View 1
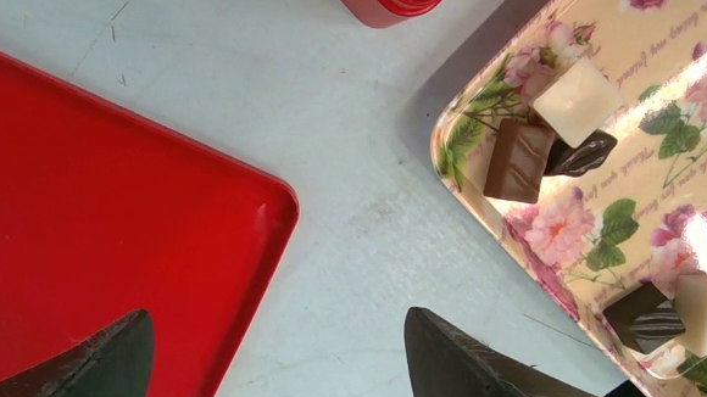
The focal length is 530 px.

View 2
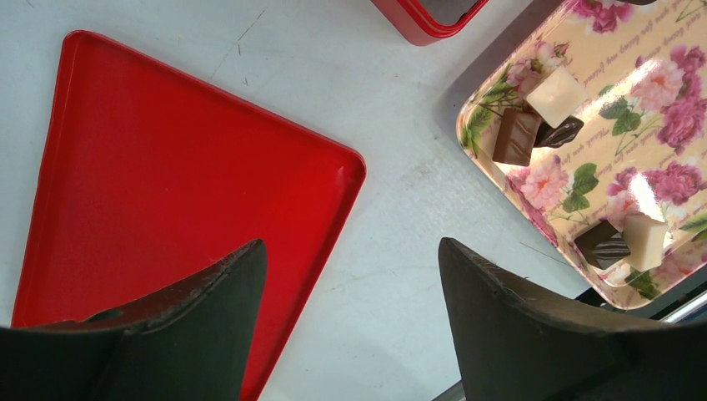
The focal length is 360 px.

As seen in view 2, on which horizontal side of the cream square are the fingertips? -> left
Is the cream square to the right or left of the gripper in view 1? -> right
